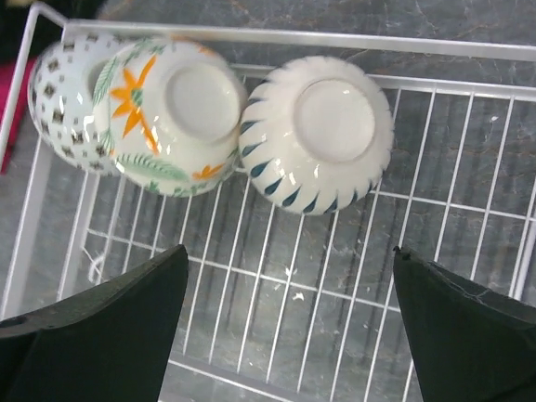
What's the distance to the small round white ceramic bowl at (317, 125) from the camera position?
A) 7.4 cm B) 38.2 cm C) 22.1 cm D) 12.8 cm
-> C) 22.1 cm
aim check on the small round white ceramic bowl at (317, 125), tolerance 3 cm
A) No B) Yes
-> B) Yes
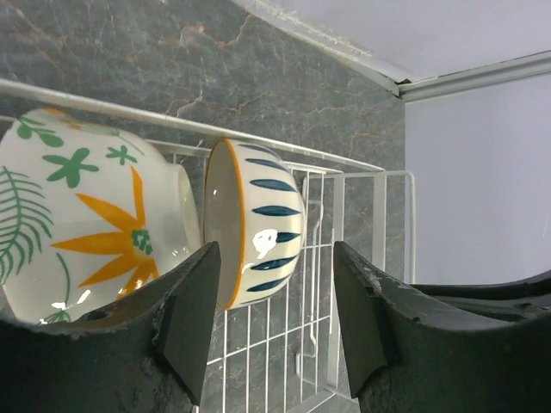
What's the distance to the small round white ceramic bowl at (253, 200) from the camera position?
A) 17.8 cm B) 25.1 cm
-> A) 17.8 cm
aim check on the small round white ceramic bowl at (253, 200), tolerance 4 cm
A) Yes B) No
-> A) Yes
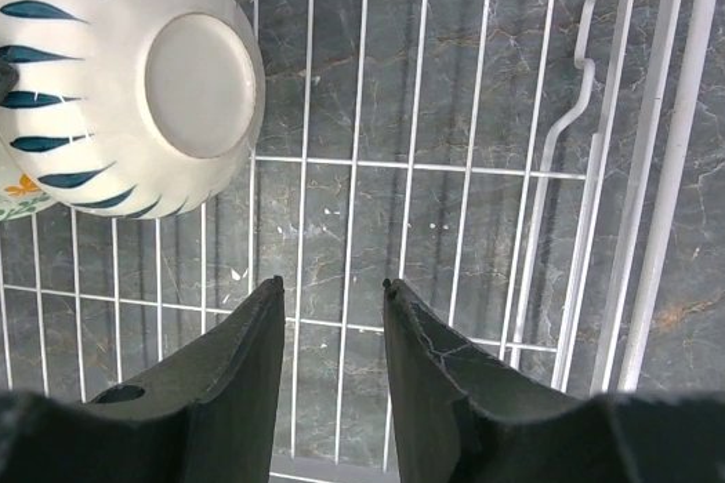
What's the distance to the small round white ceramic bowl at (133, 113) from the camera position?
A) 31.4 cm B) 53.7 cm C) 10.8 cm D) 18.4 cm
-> D) 18.4 cm
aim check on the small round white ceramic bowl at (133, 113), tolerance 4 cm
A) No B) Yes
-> A) No
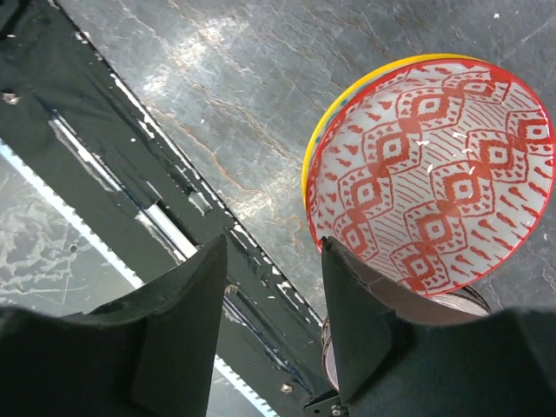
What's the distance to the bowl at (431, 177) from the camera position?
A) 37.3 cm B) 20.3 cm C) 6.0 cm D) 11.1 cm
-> B) 20.3 cm
